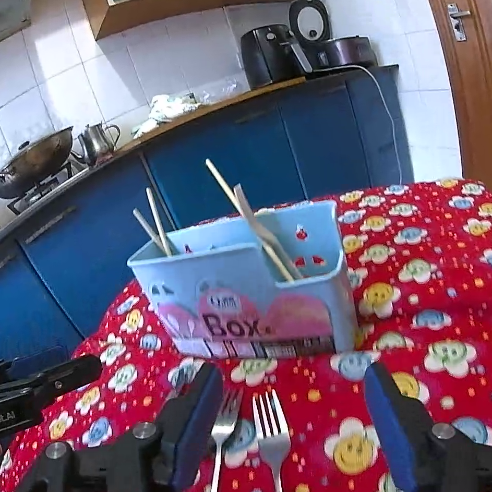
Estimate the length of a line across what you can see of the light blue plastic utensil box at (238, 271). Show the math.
Physical span: about 12.7 cm
Edge pixels: (229, 218), (254, 356)
Apparent span = sqrt((254 - 229)^2 + (356 - 218)^2) = 140 px
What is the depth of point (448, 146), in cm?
130.3
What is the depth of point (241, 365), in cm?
28.0
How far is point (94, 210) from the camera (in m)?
0.66
